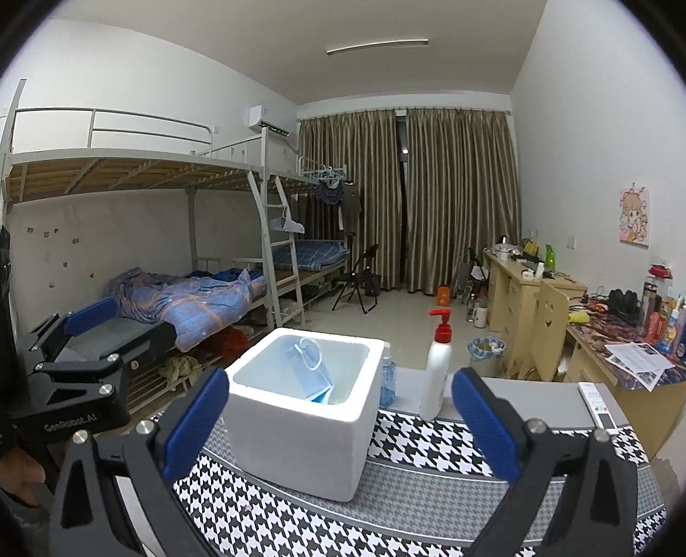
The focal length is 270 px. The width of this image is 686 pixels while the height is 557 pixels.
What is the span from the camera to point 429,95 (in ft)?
10.642

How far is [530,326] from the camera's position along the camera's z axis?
4.974 feet

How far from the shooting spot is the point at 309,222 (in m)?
4.283

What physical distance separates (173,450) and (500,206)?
4.005 meters

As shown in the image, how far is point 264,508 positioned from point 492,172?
405.2 cm

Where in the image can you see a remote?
(597, 401)

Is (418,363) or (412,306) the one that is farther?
(412,306)

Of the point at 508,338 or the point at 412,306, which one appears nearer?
the point at 508,338

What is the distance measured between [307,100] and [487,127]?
2.851 m

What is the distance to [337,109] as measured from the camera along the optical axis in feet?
12.408

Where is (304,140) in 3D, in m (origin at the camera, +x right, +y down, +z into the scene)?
(-0.632, -2.290, 4.071)

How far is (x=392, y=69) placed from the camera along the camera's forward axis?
2.768m

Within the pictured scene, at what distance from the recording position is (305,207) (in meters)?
4.263

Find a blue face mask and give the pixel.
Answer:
(311, 373)

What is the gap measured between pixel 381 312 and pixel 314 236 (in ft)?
5.919

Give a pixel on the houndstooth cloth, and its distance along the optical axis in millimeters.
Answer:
(433, 450), 343 millimeters

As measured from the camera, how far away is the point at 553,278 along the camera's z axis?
160.2 cm

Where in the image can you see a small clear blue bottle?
(387, 379)

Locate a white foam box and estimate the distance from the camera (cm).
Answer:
(304, 421), 23.3 cm

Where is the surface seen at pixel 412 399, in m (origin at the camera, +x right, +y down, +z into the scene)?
(0.136, 0.233, 0.478)

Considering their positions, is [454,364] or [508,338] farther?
[454,364]

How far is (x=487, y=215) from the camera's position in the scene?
131.00 inches
